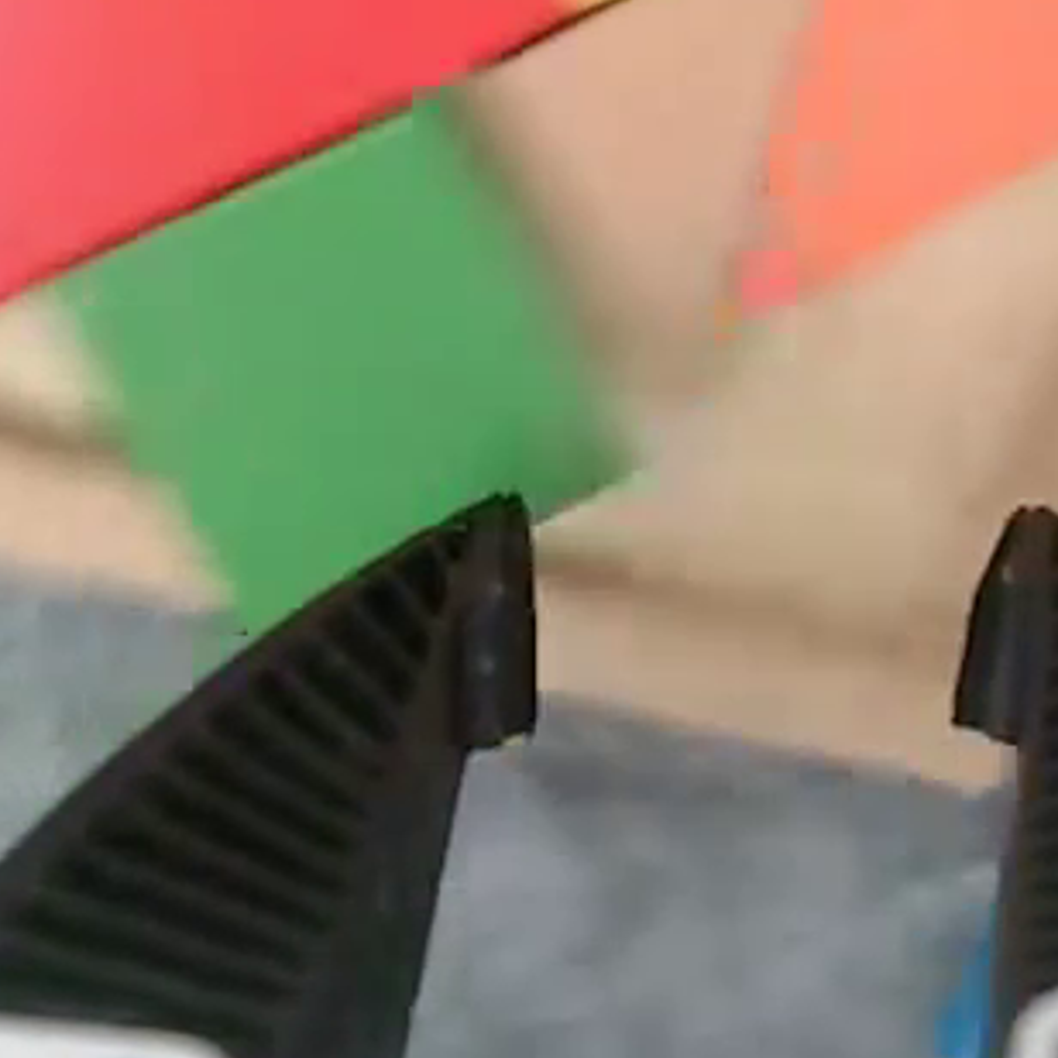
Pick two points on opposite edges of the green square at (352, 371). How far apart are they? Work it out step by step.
Actual span ≈ 3.7 cm
Endpoints: (144, 469), (548, 279)
Span in the image = √((548 - 144)² + (469 - 279)²) = 446 px
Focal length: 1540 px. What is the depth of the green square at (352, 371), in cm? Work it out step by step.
Depth = focal length · actual span / span in the image = 1540 · 3.7 / 446 = 12.8 cm
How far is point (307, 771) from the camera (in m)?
0.09
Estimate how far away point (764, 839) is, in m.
0.16
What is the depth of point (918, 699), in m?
0.15
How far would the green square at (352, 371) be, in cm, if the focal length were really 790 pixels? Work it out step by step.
Depth = focal length · actual span / span in the image = 790 · 3.7 / 446 = 6.6 cm
